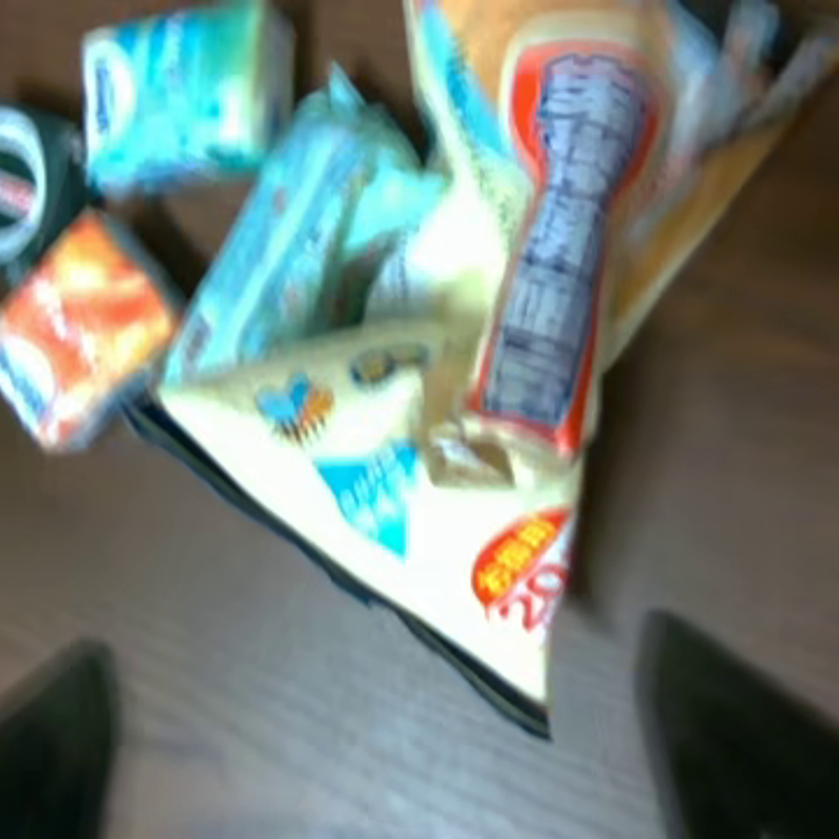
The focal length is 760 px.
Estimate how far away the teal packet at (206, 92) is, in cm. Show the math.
True span ≈ 7.4 cm
Endpoints: (86, 114), (290, 78)
Apparent span = √((290 − 86)² + (114 − 78)²) = 207 px
Depth = focal length × true span / apparent span = 760 × 7.4 / 207 = 27.2 cm
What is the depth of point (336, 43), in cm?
26.5
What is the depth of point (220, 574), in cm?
27.9
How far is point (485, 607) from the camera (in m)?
0.18
